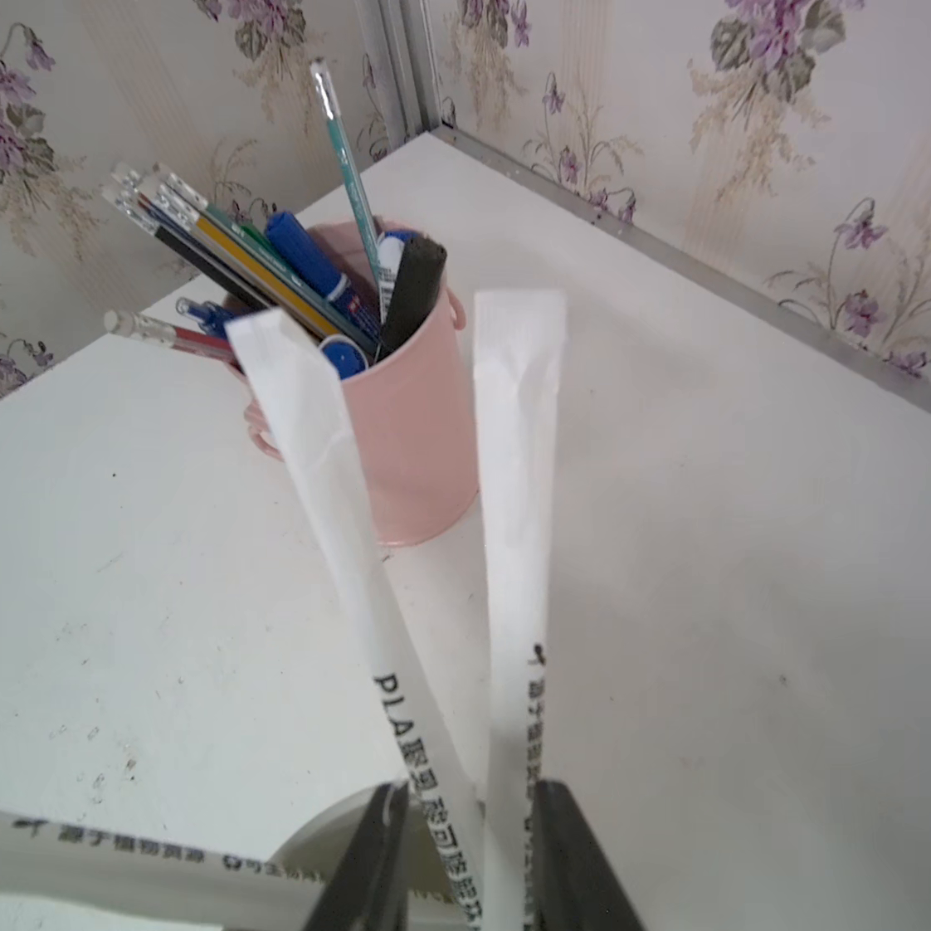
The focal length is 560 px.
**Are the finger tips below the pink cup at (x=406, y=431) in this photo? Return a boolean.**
True.

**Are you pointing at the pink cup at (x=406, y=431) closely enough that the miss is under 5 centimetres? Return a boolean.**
true

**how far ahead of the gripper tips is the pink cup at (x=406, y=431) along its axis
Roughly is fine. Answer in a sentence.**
Ignoring sideways offset, the pink cup at (x=406, y=431) is ahead of the fingertips along the approach axis by 15 centimetres.

